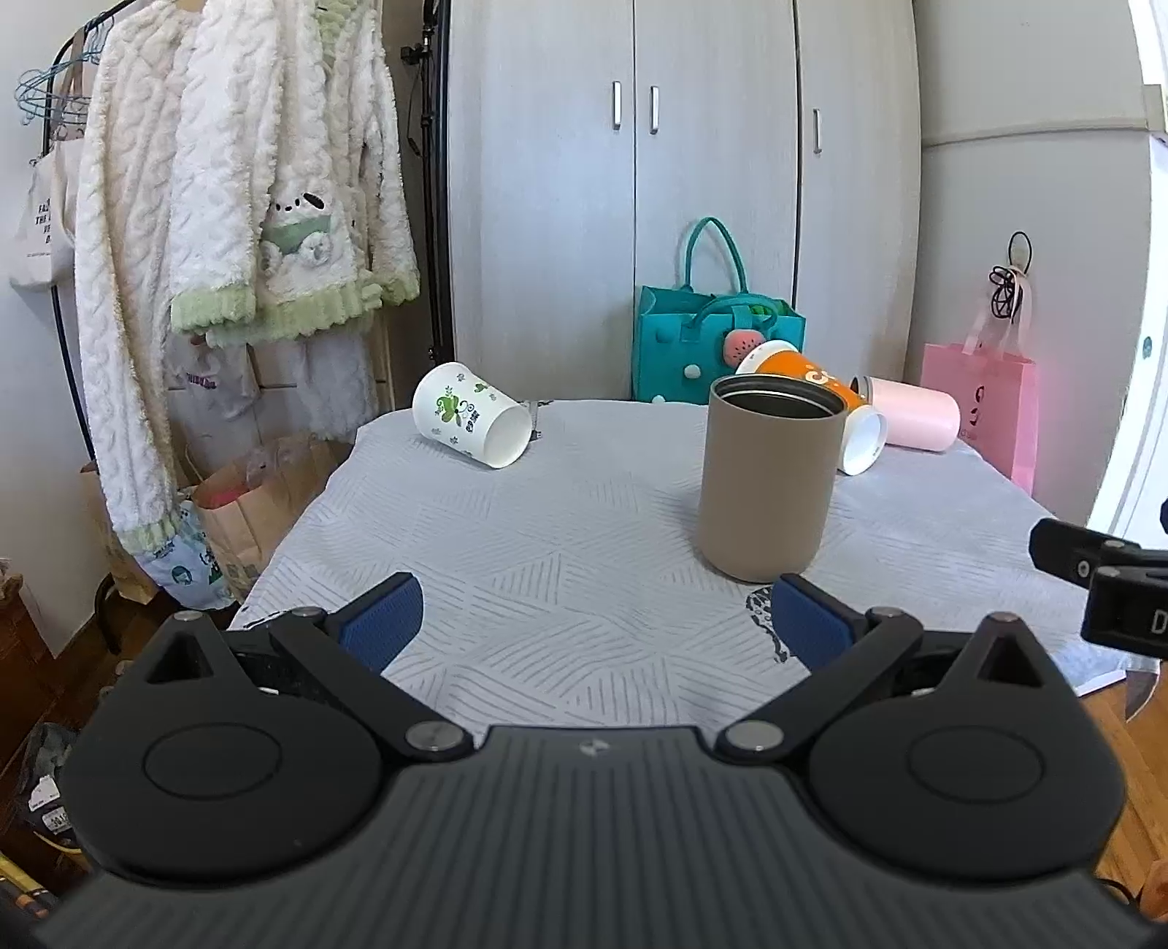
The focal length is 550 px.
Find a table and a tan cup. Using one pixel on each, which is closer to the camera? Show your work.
Table: at (554, 554), depth ≈ 31.1 cm
Tan cup: at (767, 481), depth ≈ 26.0 cm
Depths: 26.0 < 31.1
Answer: tan cup
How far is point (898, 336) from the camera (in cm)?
112.5
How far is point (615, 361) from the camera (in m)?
1.055
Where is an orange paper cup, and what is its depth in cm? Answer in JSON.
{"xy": [861, 436], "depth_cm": 39.9}
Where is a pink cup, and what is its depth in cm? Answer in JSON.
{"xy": [915, 412], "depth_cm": 44.1}
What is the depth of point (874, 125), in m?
0.913
